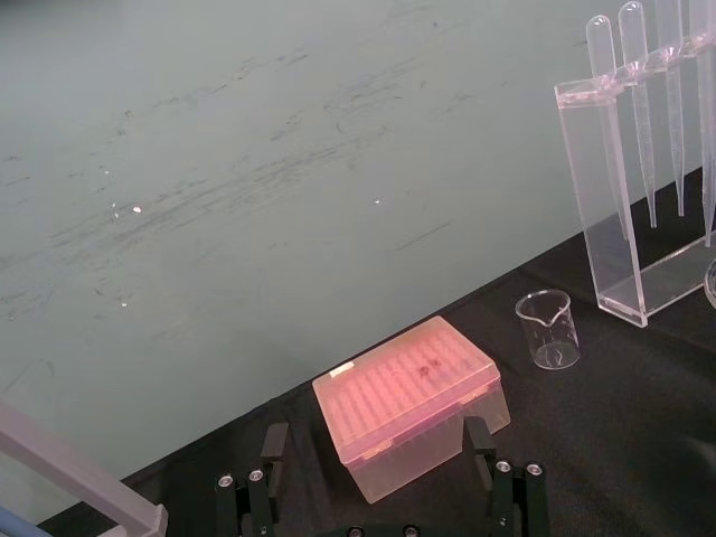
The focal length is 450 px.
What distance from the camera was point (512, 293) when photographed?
0.461 metres

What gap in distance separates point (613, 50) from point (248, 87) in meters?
0.435

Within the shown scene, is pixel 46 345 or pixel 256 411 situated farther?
pixel 46 345

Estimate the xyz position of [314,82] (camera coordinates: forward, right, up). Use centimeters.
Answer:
(60.1, -6.4, 25.4)

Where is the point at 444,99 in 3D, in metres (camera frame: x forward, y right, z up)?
(0.662, 0.124, 0.254)

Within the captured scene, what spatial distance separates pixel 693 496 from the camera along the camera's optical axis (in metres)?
0.224

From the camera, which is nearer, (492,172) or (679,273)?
(679,273)

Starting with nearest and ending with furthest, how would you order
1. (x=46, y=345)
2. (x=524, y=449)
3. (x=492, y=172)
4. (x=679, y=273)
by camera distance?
(x=524, y=449) → (x=679, y=273) → (x=46, y=345) → (x=492, y=172)

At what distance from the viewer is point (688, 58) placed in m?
0.309

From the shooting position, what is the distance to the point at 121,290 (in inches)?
23.91

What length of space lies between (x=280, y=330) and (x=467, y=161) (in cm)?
39.8

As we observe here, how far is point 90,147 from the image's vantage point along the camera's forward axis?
21.45 inches

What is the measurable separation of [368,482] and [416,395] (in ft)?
0.218

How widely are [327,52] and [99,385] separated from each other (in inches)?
22.57

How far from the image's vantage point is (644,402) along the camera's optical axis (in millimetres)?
284

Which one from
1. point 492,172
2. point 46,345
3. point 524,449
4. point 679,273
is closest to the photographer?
point 524,449

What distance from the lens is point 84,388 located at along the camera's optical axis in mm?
637

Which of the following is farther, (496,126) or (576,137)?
(496,126)

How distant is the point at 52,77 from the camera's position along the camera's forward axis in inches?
20.21

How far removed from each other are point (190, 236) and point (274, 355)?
228mm

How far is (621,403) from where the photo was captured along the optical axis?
0.954 ft

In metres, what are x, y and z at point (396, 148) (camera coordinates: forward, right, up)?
(0.663, 0.052, 0.180)

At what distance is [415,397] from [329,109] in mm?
450
